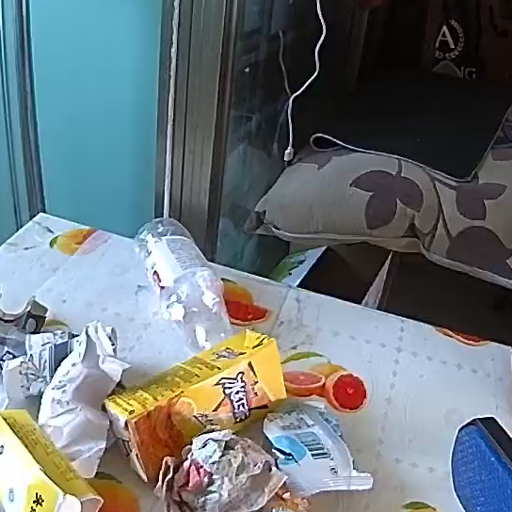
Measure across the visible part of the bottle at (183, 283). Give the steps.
Physical size: about 5.1 cm
Opposite edges: (159, 293), (213, 271)
Size in the image = sqrt((213 - 159)^2 + (293 - 271)^2) = 58 px
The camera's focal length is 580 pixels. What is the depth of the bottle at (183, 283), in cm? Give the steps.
Depth = focal length * physical size / size in the image = 580 * 5.1 / 58 = 51.0 cm
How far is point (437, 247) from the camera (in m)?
0.731
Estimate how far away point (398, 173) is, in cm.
75.1
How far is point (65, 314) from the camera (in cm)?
53.4
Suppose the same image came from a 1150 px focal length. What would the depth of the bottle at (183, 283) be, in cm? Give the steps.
Depth = focal length * physical size / size in the image = 1150 * 5.1 / 58 = 101.1 cm
